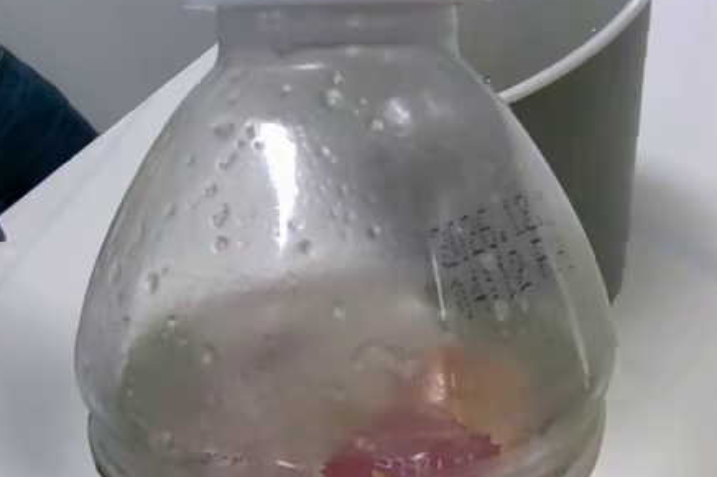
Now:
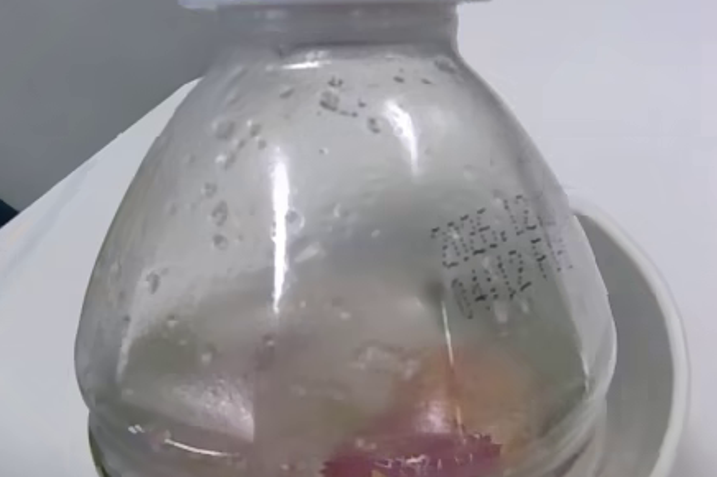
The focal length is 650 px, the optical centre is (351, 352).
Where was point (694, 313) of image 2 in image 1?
[706, 104]
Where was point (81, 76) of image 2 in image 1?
[140, 37]
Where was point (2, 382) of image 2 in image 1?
[67, 266]
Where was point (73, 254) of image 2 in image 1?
[132, 165]
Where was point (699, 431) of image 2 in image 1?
out of view
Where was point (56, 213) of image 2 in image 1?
[117, 139]
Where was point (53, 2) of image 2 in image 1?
out of view
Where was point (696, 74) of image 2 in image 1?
out of view
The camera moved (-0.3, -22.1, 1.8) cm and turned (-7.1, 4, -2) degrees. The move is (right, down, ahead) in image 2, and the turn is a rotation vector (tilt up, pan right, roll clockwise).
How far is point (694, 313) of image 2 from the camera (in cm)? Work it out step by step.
Match in image 1: (706, 104)
Lens distortion: small
With the camera's turn undone = (706, 104) rotated by (7.1, -4, 2) degrees = (677, 30)
Parallax in y = 30 − 313 = -283 px
Pixels from centre = 30 − 352 = -322 px
Depth = (focal length × move down − pixels from centre × move ahead) / parallax = (650 × (-22.1) − (-322) × 1.8) / (-283) = (-14365 − (-579.6)) / (-283) = -13785.4 / (-283) = 48.7 cm
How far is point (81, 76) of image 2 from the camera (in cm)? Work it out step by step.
Match in image 1: (140, 37)
Lens distortion: small
With the camera's turn undone = (140, 37) rotated by (7.1, -4, 2) degrees = (84, -89)
Parallax in y = -89 − 76 = -165 px
Pixels from centre = -89 − 352 = -441 px
Depth = (focal length × move down − pixels from centre × move ahead) / parallax = (650 × (-22.1) − (-441) × 1.8) / (-165) = (-14365 − (-793.8)) / (-165) = -13571.2 / (-165) = 82.2 cm
